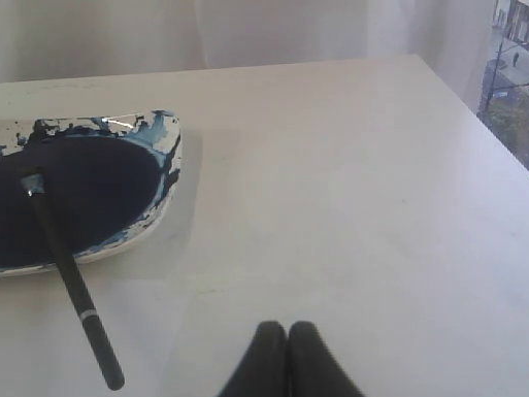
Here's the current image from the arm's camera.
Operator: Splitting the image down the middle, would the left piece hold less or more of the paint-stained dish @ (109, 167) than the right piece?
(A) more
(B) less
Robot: A
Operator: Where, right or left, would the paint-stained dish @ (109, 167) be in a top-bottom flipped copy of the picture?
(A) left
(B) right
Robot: A
